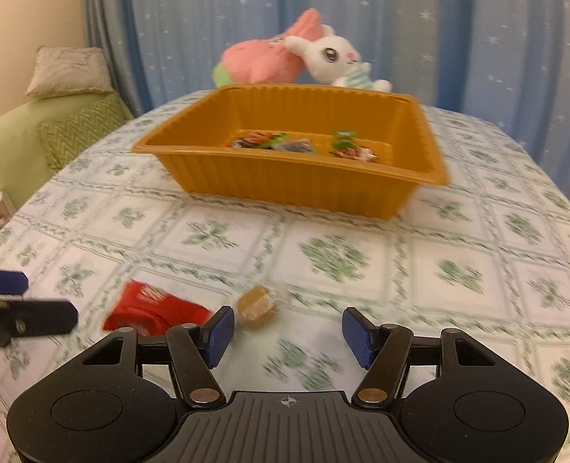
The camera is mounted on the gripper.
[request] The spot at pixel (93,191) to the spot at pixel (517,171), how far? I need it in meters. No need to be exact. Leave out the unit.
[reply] 0.60
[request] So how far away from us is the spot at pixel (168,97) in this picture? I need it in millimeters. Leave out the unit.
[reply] 1117
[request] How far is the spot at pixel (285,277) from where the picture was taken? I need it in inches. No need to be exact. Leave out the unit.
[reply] 8
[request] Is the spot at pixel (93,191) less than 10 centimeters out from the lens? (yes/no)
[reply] No.
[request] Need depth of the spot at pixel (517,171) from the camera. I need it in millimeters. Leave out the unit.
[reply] 321
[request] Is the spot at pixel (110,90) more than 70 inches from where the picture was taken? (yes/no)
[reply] No.
